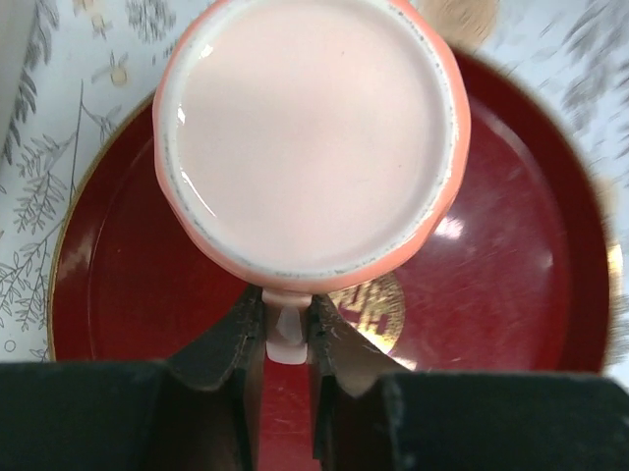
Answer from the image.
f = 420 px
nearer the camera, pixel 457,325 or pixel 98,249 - pixel 98,249
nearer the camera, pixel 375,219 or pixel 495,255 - pixel 375,219
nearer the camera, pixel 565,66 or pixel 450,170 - pixel 450,170
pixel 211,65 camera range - 103 mm
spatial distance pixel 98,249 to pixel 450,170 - 183 mm
